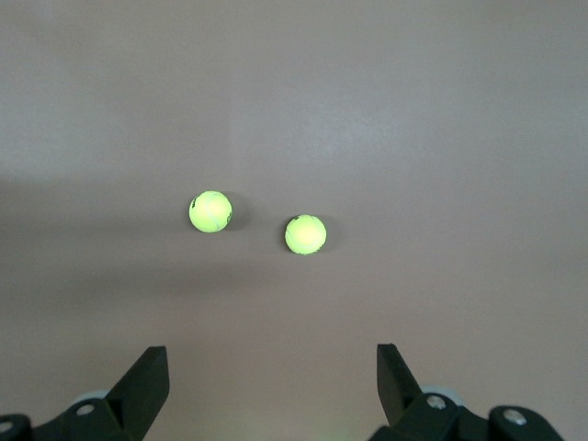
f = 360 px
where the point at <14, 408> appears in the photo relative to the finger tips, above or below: Below
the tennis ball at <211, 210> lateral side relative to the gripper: Left
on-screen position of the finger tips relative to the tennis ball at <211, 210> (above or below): Below
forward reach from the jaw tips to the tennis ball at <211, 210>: 39 centimetres
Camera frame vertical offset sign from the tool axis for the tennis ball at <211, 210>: Up
